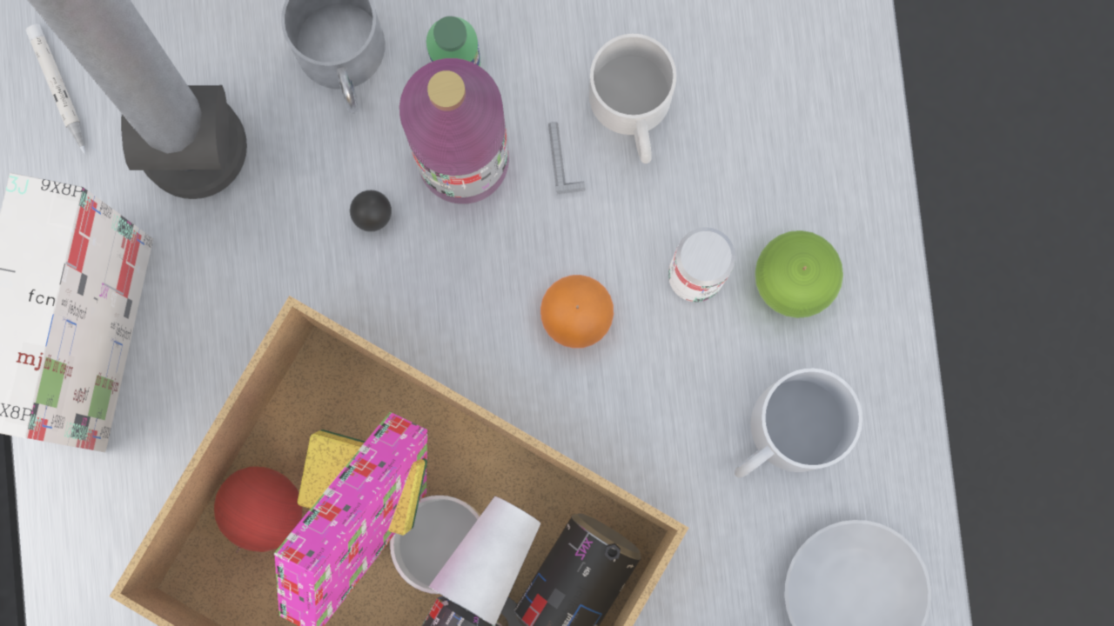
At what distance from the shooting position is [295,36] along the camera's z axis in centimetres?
195.6

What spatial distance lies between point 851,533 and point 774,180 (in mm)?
344

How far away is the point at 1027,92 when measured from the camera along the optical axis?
282.9cm

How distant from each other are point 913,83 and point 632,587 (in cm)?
115.6

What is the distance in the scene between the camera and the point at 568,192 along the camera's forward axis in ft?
6.43

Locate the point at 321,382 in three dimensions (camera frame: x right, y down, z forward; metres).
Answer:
(-0.223, 0.066, 1.940)

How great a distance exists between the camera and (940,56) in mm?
2834

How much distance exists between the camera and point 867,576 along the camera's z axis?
1920mm

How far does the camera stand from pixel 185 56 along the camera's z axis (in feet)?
6.49

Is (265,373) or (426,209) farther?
(426,209)

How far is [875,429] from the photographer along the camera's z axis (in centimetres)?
193.9

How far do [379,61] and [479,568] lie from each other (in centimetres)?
51.5

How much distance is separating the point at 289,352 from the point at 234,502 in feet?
0.48

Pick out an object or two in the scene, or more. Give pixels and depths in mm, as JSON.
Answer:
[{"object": "can", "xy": [578, 576], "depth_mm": 1837}, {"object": "bottle", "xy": [456, 129], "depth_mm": 1699}]

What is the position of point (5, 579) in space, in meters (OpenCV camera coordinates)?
(-0.729, 0.353, 2.712)

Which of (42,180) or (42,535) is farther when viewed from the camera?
(42,535)

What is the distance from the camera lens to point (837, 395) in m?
1.91

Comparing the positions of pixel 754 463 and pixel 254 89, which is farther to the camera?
pixel 254 89
